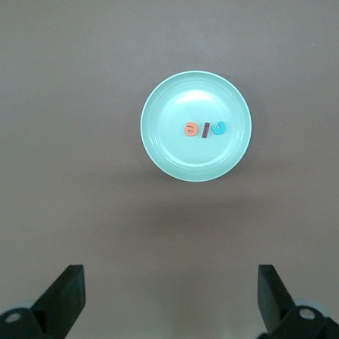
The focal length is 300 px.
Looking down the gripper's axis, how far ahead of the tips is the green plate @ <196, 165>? 390 mm.
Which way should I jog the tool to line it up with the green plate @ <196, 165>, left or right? Right.
